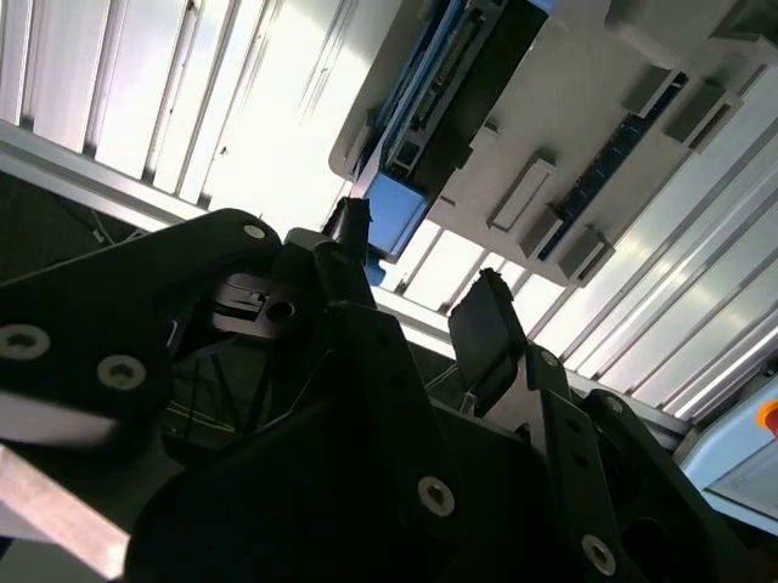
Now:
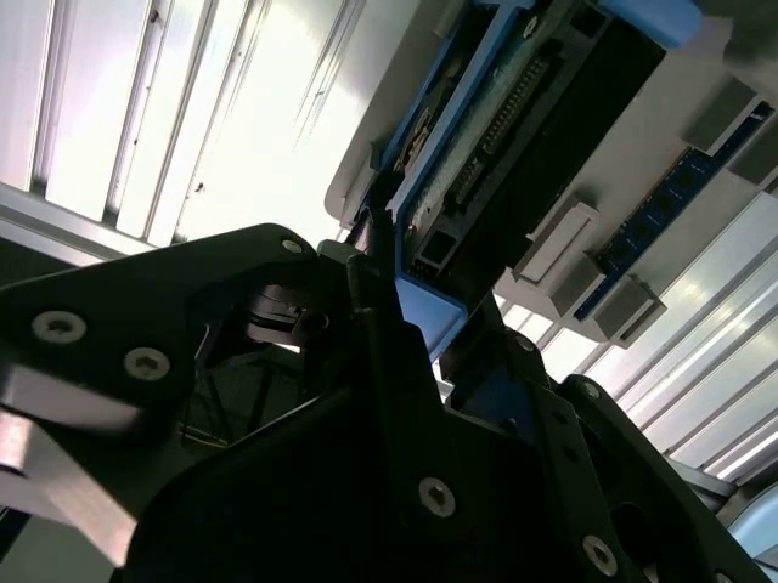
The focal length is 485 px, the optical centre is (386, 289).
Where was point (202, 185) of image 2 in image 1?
[225, 148]
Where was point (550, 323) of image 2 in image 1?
[522, 270]
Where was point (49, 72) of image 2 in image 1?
[103, 52]
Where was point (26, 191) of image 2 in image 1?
[79, 152]
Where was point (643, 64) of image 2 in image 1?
[534, 24]
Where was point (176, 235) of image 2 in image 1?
[203, 192]
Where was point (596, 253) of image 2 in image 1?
[556, 205]
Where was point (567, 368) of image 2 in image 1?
[536, 314]
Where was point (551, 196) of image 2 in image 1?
[483, 114]
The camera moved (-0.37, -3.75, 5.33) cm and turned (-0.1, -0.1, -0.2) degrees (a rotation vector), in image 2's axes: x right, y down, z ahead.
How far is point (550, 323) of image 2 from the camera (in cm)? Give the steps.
Match in image 1: (522, 270)
Lens distortion: small
With the camera's turn undone = (522, 270) rotated by (0.1, 0.1, 0.2) degrees = (523, 270)
Parallax in y = 270 - 323 = -53 px
Pixels from centre = 270 - 289 = -19 px
Depth = (focal length · move down - pixels from centre · move ahead) / parallax = (485 · (-3.75) - (-19) · 5.33) / (-53) = (-1818.75 - (-101.27)) / (-53) = -1717.48 / (-53) = 32.4 cm
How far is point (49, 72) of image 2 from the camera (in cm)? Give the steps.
Match in image 1: (103, 52)
Lens distortion: small
With the camera's turn undone = (103, 52) rotated by (0.1, 0.1, 0.2) degrees = (105, 50)
Parallax in x = 105 - 49 = 56 px
Pixels from centre = 105 - 386 = -281 px
Depth = (focal length · move right - pixels from centre · move ahead) / parallax = (485 · (-0.37) - (-281) · 5.33) / 56 = (-179.45 - (-1497.73)) / 56 = 1318.28 / 56 = 23.5 cm
